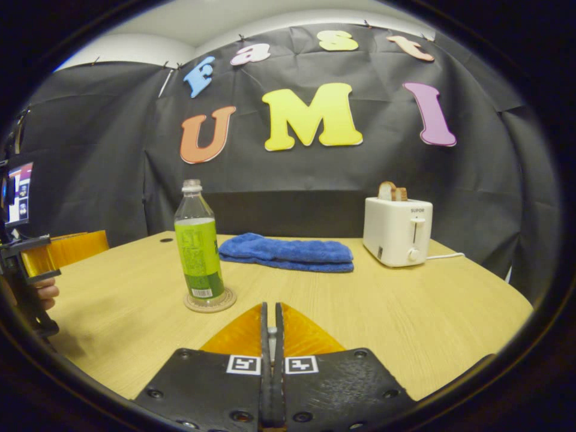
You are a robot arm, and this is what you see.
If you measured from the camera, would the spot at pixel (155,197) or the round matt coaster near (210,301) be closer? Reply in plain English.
The round matt coaster near (210,301) is closer to the camera.
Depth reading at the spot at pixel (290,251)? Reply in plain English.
Somewhere near 43.4 cm.
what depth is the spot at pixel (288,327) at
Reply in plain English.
I'd estimate 9.9 cm.
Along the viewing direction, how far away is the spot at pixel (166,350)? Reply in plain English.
Close to 13.3 cm.
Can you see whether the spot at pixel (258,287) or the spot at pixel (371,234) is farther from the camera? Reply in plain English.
The spot at pixel (371,234), by depth.
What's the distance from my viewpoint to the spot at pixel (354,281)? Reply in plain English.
Its depth is about 34.0 cm.
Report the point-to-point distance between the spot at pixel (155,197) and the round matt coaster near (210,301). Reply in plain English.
My estimate is 91.3 cm.
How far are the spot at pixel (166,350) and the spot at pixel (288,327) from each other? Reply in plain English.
The distance is about 17.5 cm.
